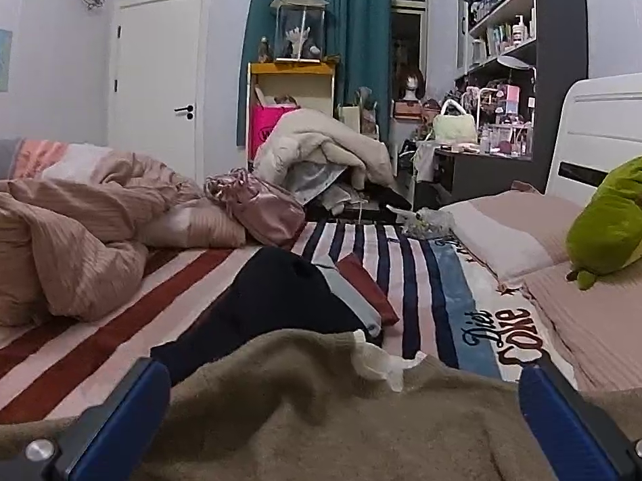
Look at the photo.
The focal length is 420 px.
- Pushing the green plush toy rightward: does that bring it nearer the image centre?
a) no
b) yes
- a
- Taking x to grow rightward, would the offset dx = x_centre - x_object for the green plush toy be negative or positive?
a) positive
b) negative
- b
